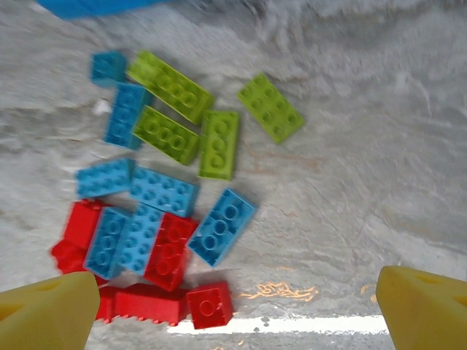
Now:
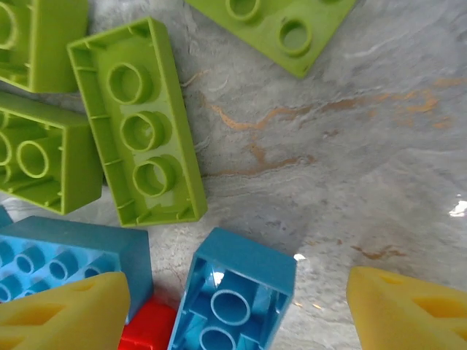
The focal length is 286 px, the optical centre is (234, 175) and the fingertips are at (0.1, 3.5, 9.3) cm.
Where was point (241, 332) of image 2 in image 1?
[230, 225]
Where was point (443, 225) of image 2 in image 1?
[312, 207]
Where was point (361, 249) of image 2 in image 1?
[283, 211]
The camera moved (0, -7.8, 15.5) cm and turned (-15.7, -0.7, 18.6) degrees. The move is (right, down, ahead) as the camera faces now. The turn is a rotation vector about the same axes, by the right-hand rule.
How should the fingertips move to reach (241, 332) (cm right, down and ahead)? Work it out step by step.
Same point in image 1: (230, 225)
Lens distortion: small
With the camera's turn undone = (230, 225) rotated by (15.7, 0.7, -18.6) degrees = (237, 146)
Shift in y = 146 − 332 = -186 px
Pixels from centre = 146 − 175 = -29 px
Depth = (focal length × move down − pixels from centre × move ahead) / shift = (286 × (-7.8) − (-29) × 15.5) / (-186) = (-2230.8 − (-449.5)) / (-186) = -1781.3 / (-186) = 9.6 cm
Right of the camera = (x − centre x) × depth / focal length = (241 − 234) × 9.6 / 286 = 0.2 cm
Down from the camera = (y − centre y) × depth / focal length = (332 − 175) × 9.6 / 286 = 5.3 cm
From the fingertips = (right, down, depth) − fingertips = (0.2, 5.3, 9.6) − (0.1, 3.5, 9.3) = (0.1, 1.8, 0.3) cm
If I closed now, would that point be between the fingertips? maybe
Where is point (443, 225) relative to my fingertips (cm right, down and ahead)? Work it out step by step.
Same point in image 1: (312, 207)
Lens distortion: small
With the camera's turn undone = (312, 207) rotated by (15.7, 0.7, -18.6) degrees = (311, 101)
Shift in x = 311 − 443 = -132 px
Pixels from centre = 311 − 234 = 77 px
Depth = (focal length × move right − pixels from centre × move ahead) / shift = (286 × 0 − 77 × 15.5) / (-132) = (0 − 1193.5) / (-132) = -1193.5 / (-132) = 9.0 cm
Right of the camera = (x − centre x) × depth / focal length = (443 − 234) × 9.0 / 286 = 6.6 cm
Down from the camera = (y − centre y) × depth / focal length = (225 − 175) × 9.0 / 286 = 1.6 cm
From the fingertips = (right, down, depth) − fingertips = (6.6, 1.6, 9.0) − (0.1, 3.5, 9.3) = (6.5, -1.9, -0.3) cm
If I closed now, would that point be between the fingertips? no
